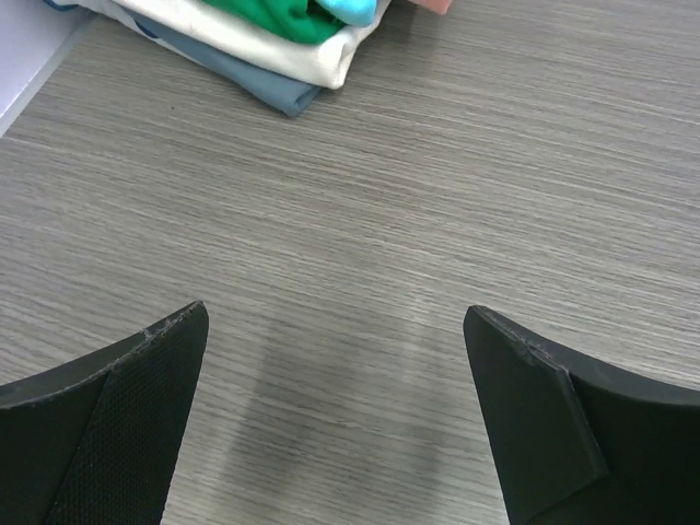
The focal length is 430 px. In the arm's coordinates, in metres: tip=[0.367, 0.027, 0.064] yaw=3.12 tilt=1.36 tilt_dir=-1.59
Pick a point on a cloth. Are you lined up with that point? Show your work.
Cloth: pixel (298, 21)
Going straight down, the gripper lands at: (342, 356)
Offset right in the image ≈ -0.021 m
Offset up in the image ≈ 0.141 m
Image right, in the arm's axes = (cos(yaw), sin(yaw)) = (cos(3.12), sin(3.12)) = (-1.000, 0.022)
Image up, in the arm's axes = (-sin(yaw), cos(yaw)) = (-0.022, -1.000)
Move = offset right × image right + offset up × image up = -0.021 × (-1.000, 0.022) + 0.141 × (-0.022, -1.000) = (0.018, -0.141) m
Goal = tip + move = (0.367, 0.027) + (0.018, -0.141) = (0.385, -0.114) m
Distance to move = √(0.018² + (-0.141)²) = 0.142 m
Lined up (within 0.02 m)? 0.142 ≥ 0.02, so no
